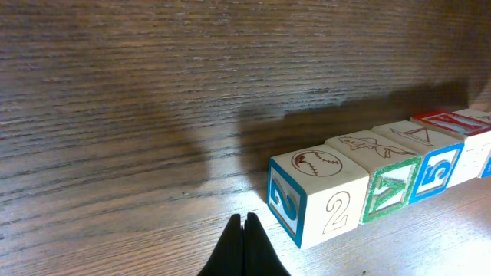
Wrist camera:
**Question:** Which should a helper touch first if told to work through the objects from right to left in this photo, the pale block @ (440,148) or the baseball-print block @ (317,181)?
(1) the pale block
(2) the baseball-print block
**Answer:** (1)

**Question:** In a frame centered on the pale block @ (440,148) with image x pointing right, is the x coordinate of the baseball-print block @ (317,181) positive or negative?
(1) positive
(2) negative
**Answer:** (2)

